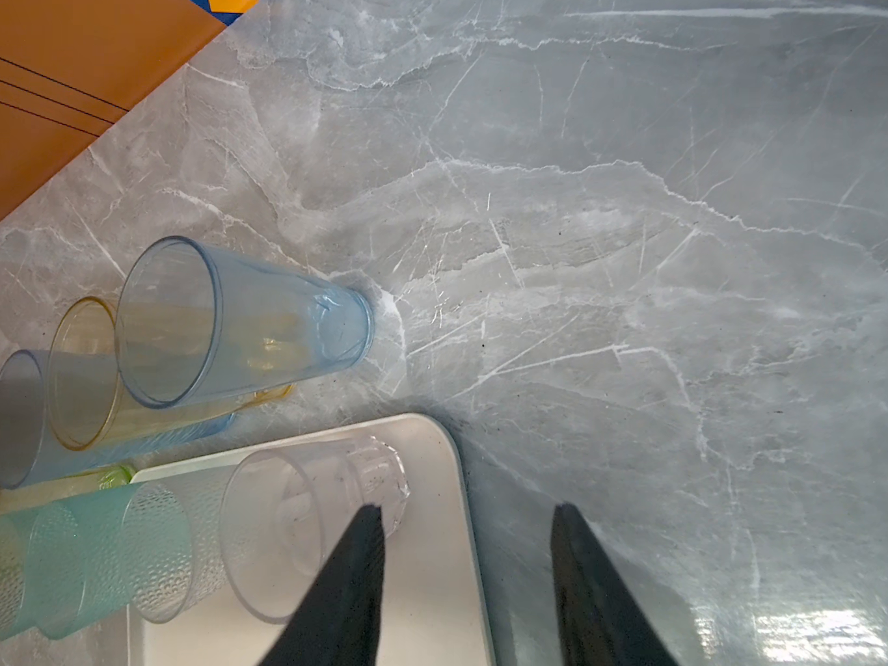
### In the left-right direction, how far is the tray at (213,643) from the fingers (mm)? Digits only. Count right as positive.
-221

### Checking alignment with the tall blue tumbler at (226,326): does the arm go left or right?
left

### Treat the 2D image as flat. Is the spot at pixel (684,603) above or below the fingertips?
below

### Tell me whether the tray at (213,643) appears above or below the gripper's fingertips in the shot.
below

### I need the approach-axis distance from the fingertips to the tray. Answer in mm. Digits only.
144

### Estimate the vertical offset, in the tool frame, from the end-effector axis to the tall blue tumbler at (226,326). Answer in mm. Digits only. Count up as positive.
-29

